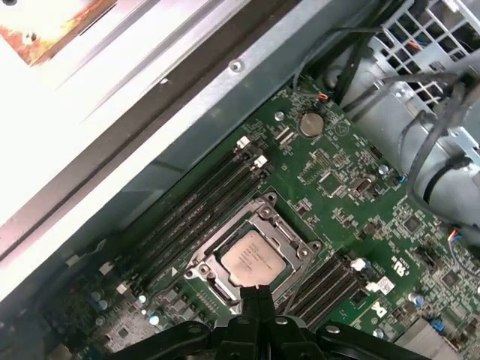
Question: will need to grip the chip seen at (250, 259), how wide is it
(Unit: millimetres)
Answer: 44 mm

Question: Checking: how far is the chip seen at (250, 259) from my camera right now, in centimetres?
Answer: 24.3 cm

